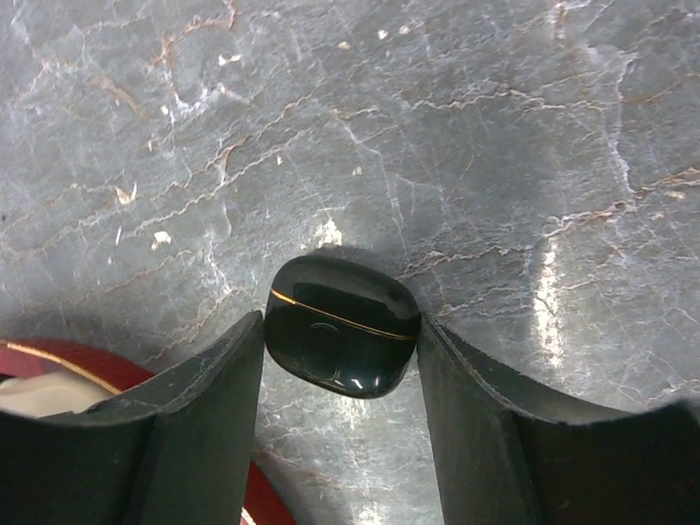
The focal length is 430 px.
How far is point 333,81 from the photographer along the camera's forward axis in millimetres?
147

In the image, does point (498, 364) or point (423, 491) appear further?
point (423, 491)

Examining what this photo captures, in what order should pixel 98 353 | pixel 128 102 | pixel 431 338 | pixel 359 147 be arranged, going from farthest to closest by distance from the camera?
pixel 98 353 → pixel 128 102 → pixel 359 147 → pixel 431 338

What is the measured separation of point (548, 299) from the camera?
0.139m

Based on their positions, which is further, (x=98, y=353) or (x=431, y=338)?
(x=98, y=353)

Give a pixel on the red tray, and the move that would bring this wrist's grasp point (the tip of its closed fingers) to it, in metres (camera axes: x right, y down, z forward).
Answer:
[68, 363], offset (-0.110, 0.020, 0.021)

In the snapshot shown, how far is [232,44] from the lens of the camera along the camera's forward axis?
0.155 metres

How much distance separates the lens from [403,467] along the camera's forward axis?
16.5cm

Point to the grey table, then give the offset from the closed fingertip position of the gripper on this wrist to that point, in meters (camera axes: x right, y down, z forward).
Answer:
[492, 131], offset (0.048, -0.063, -0.014)

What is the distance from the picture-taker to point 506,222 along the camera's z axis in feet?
0.455

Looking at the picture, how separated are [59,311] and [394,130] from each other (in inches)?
7.06

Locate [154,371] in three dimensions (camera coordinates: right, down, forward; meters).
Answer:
(-0.088, 0.049, 0.194)

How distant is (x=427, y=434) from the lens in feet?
0.525

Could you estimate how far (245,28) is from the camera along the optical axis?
153 mm

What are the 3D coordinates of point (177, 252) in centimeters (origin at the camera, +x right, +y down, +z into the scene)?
(-7.1, -0.5, 17.8)

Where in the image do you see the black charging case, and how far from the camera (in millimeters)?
(345,342), 135 millimeters

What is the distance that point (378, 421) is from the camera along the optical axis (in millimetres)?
165

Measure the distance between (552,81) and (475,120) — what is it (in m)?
0.025

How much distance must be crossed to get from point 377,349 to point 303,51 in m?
0.105

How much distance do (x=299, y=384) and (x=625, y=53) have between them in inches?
6.15
